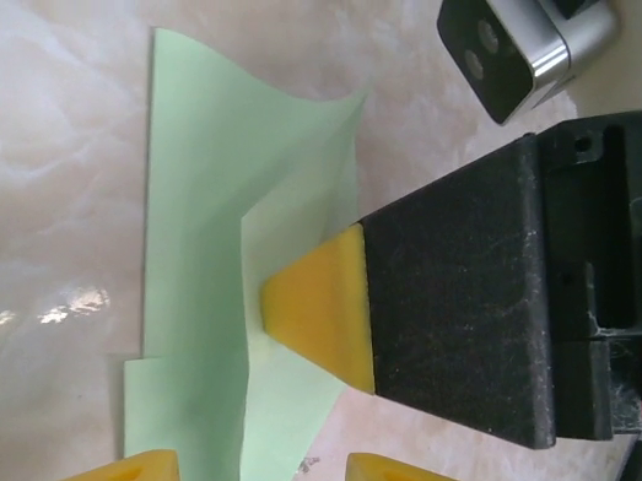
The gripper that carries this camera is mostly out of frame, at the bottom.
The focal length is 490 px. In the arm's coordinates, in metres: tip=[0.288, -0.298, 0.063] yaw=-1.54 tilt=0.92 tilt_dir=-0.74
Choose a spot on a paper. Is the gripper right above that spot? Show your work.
Paper: at (220, 395)
Going straight down, the gripper lands at: (140, 446)
Gap right in the image ≈ 0.025 m
Gap up in the image ≈ 0.013 m
Image right, in the arm's axes = (cos(yaw), sin(yaw)) = (cos(-1.54), sin(-1.54)) = (0.031, -1.000)
Image up, in the arm's axes = (-sin(yaw), cos(yaw)) = (1.000, 0.031)
Move = gap right × image right + gap up × image up = 0.025 × (0.031, -1.000) + 0.013 × (1.000, 0.031) = (0.014, -0.025) m
Target = tip + move = (0.288, -0.298) + (0.014, -0.025) = (0.302, -0.323) m
Distance to move = √(0.014² + (-0.025)²) = 0.029 m
Lined up (within 0.02 m)? 0.029 ≥ 0.02, so no
